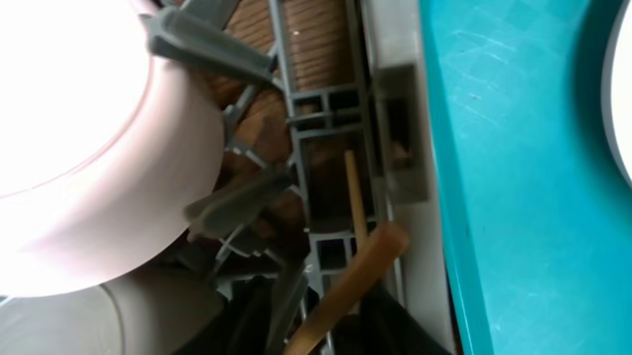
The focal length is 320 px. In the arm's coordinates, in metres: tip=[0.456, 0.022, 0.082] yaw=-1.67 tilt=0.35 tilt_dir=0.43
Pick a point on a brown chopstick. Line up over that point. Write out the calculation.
Brown chopstick: at (356, 202)
Where the gripper would land: (339, 225)
Gap right in the image: about 0.008 m
Gap up in the image: about 0.013 m
Image right, in the arm's axes = (cos(yaw), sin(yaw)) = (cos(-1.67), sin(-1.67)) = (-0.099, -0.995)
Image up, in the arm's axes = (-sin(yaw), cos(yaw)) = (0.995, -0.099)
Move = gap right * image right + gap up * image up = 0.008 * (-0.099, -0.995) + 0.013 * (0.995, -0.099) = (0.012, -0.009) m
New position = tip + move = (0.456, 0.022) + (0.012, -0.009) = (0.468, 0.013) m
Length of the move = sqrt(0.012^2 + (-0.009)^2) = 0.015 m
Already lined up (within 0.02 m)? 0.015 < 0.02, so yes
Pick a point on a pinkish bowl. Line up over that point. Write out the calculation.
Pinkish bowl: at (89, 138)
Where the gripper would land: (339, 225)
Gap right in the image: about -0.064 m
Gap up in the image: about 0.045 m
Image right, in the arm's axes = (cos(yaw), sin(yaw)) = (cos(-1.67), sin(-1.67)) = (-0.099, -0.995)
Image up, in the arm's axes = (-sin(yaw), cos(yaw)) = (0.995, -0.099)
Move = gap right * image right + gap up * image up = -0.064 * (-0.099, -0.995) + 0.045 * (0.995, -0.099) = (0.051, 0.059) m
New position = tip + move = (0.456, 0.022) + (0.051, 0.059) = (0.507, 0.081) m
Length of the move = sqrt(0.051^2 + 0.059^2) = 0.078 m
Already lined up (within 0.02 m)? 0.078 >= 0.02, so no
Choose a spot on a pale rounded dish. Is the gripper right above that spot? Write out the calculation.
Pale rounded dish: at (89, 320)
Where the gripper would land: (339, 225)
Gap right in the image: about -0.082 m
Gap up in the image: about -0.020 m
Image right, in the arm's axes = (cos(yaw), sin(yaw)) = (cos(-1.67), sin(-1.67)) = (-0.099, -0.995)
Image up, in the arm's axes = (-sin(yaw), cos(yaw)) = (0.995, -0.099)
Move = gap right * image right + gap up * image up = -0.082 * (-0.099, -0.995) + (-0.020) * (0.995, -0.099) = (-0.012, 0.084) m
New position = tip + move = (0.456, 0.022) + (-0.012, 0.084) = (0.444, 0.106) m
Length of the move = sqrt((-0.012)^2 + 0.084^2) = 0.085 m
Lined up (within 0.02 m)? 0.085 >= 0.02, so no
